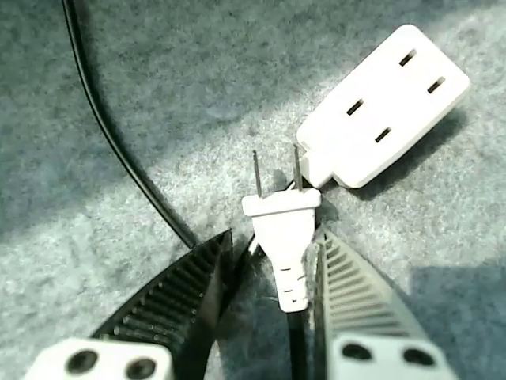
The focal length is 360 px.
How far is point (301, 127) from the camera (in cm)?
11.8
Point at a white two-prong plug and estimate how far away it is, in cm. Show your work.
Position in the image: (281, 215)
Edges: (257, 239), (315, 217)
Apparent span = √((315 - 257)² + (239 - 217)²) = 62 px
True span ≈ 2.0 cm
Distance from the camera = focal length × true span / apparent span = 360 × 2.0 / 62 = 11.6 cm
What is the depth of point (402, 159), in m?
0.127
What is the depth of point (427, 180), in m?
0.126
